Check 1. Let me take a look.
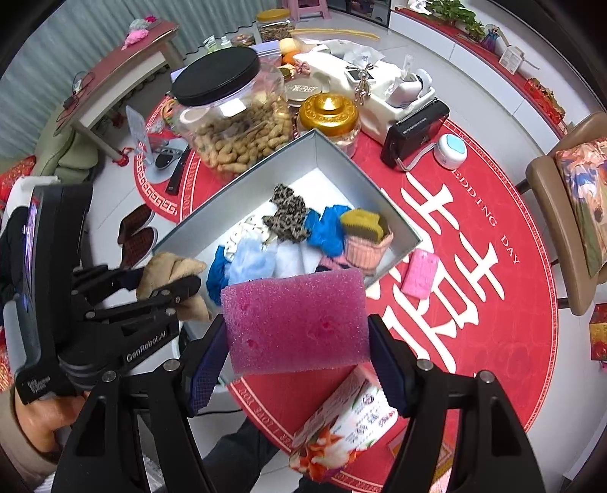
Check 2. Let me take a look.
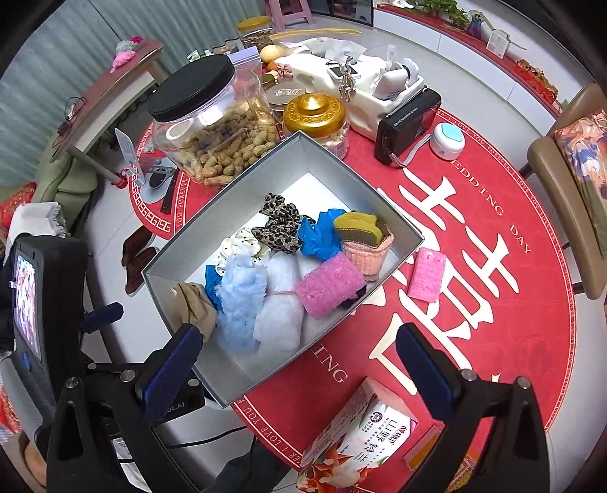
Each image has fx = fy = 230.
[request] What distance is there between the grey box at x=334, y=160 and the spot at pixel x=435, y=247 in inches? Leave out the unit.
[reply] 7.6
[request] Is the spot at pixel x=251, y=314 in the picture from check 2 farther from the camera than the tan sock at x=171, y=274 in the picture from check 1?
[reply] Yes
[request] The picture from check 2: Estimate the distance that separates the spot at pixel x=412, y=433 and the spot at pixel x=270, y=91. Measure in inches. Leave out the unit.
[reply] 23.7
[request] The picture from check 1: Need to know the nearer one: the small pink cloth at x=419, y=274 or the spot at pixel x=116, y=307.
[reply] spot at pixel x=116, y=307
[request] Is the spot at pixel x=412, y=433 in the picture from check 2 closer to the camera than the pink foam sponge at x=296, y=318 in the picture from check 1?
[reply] No
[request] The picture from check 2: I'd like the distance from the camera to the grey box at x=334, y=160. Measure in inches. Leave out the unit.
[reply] 10.1
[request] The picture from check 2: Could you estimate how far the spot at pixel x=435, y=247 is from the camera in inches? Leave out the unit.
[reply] 11.9
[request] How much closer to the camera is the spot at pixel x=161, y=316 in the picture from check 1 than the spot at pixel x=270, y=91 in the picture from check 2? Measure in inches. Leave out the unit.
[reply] 8.2
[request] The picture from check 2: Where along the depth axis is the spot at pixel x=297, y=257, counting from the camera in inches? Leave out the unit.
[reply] 12.8
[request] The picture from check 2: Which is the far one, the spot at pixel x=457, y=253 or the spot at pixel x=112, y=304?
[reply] spot at pixel x=457, y=253
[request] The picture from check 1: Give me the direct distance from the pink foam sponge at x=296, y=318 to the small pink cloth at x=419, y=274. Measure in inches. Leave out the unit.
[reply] 10.6
